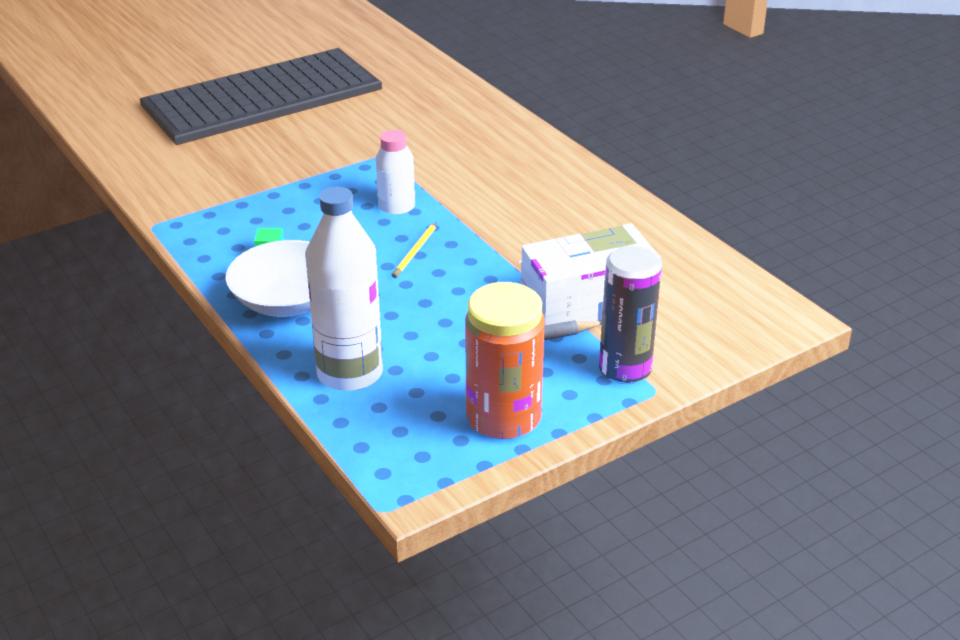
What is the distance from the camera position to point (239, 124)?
5.644 ft

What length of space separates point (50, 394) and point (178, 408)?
23.3cm

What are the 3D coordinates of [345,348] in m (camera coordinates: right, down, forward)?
(-0.129, 0.027, 1.259)

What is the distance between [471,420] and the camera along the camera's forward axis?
4.045 ft

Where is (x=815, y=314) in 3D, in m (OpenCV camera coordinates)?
(0.355, -0.006, 1.389)

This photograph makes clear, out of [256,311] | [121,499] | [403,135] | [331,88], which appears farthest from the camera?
[121,499]

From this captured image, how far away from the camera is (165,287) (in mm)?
2545

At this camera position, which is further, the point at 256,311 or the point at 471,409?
the point at 256,311

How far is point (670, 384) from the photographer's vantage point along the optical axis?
1.296 m

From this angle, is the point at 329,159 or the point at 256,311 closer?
the point at 256,311

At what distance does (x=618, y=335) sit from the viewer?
1259 millimetres

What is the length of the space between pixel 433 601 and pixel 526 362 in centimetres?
82.4

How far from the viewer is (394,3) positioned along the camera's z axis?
3.647 m

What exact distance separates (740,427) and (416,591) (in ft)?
2.110

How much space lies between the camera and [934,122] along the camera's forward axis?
3077mm

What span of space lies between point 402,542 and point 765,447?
1168mm

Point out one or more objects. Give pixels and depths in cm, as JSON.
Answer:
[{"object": "can", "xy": [629, 314], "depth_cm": 124.1}, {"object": "bottle", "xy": [394, 173], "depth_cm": 152.0}]

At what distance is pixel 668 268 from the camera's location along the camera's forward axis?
146.0 cm
